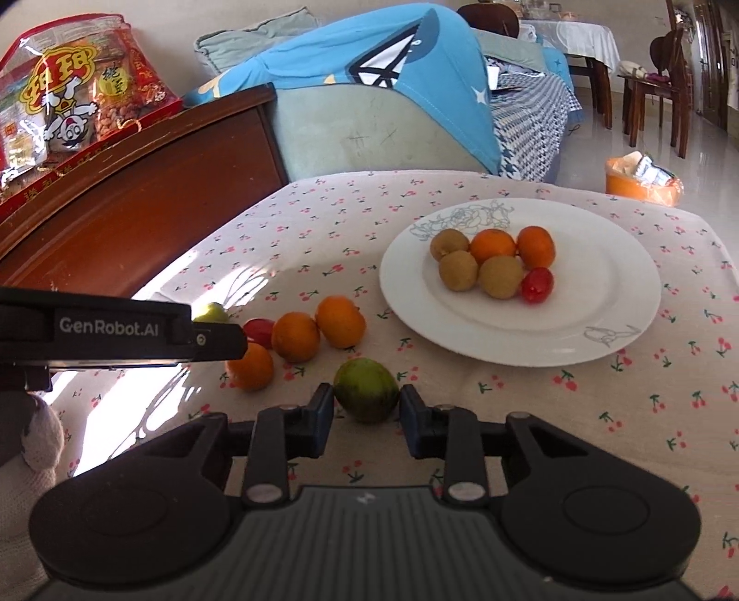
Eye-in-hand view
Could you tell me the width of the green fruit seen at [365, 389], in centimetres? Approx. 3.0 cm
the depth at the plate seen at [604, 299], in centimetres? Approx. 18.3 cm
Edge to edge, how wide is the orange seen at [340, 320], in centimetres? Approx. 2.6 cm
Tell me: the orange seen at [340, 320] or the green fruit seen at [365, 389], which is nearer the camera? The green fruit
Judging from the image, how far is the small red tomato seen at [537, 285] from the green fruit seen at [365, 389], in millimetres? Approx. 127 mm
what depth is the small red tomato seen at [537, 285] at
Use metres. Approx. 0.191 m
